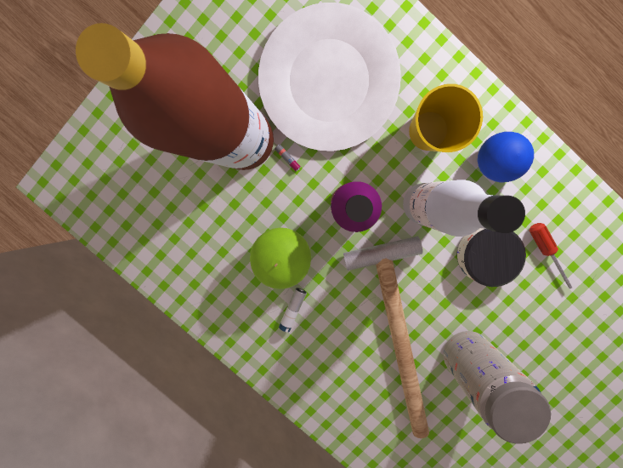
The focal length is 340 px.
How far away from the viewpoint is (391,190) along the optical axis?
0.493 metres

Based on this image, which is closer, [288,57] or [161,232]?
[288,57]

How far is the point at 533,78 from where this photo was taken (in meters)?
1.147

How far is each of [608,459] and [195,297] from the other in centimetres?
69.3

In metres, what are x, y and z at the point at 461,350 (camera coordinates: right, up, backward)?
(0.208, -0.161, -0.471)

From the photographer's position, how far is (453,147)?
0.418m

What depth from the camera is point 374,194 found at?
403 millimetres

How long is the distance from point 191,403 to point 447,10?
1.366m

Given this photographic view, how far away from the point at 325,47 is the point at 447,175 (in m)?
0.249

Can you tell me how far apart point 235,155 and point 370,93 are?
228 millimetres

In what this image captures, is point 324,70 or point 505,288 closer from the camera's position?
point 324,70

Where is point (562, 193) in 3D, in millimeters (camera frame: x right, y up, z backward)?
(363, 59, -483)

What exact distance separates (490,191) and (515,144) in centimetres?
8.6

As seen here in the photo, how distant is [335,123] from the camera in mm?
480

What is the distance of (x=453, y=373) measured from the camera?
475 millimetres

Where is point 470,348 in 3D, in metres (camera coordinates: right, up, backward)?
(0.217, -0.155, -0.461)

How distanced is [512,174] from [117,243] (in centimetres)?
56.4

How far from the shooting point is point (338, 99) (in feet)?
1.565

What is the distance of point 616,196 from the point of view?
48.0 cm

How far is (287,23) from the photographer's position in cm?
45.8
